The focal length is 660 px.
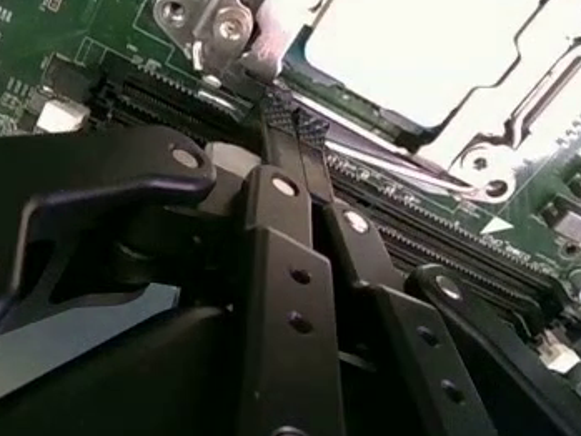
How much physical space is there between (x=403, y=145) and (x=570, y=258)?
0.064 metres

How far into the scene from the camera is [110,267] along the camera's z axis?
0.105m

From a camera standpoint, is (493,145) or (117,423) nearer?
(117,423)

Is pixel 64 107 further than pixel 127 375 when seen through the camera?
Yes

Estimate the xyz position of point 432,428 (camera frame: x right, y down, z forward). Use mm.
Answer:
(16, 24, 78)

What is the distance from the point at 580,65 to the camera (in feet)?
0.512

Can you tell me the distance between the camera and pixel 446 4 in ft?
0.465

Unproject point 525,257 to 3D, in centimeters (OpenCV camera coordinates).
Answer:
(6.5, 1.1, 19.2)

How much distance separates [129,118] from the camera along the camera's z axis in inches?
6.12

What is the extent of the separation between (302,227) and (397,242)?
0.253 ft

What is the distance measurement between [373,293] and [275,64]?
0.066m

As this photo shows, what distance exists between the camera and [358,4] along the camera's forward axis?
14.1 cm

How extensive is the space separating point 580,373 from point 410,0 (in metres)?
0.132

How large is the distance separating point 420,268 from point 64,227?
6.4cm

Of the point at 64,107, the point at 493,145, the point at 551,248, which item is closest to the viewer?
the point at 64,107

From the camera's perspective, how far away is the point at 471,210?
0.181 m

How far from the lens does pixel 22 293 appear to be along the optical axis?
0.091 meters

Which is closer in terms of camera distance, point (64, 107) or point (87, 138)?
point (87, 138)

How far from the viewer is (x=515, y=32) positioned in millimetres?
147

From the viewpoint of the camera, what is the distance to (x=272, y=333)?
0.079 meters

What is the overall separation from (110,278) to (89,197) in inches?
0.78

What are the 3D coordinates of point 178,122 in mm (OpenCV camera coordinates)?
(-27, -23, 158)

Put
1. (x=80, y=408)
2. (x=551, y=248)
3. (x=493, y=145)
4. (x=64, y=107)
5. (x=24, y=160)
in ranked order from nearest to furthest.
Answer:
(x=80, y=408)
(x=24, y=160)
(x=64, y=107)
(x=493, y=145)
(x=551, y=248)
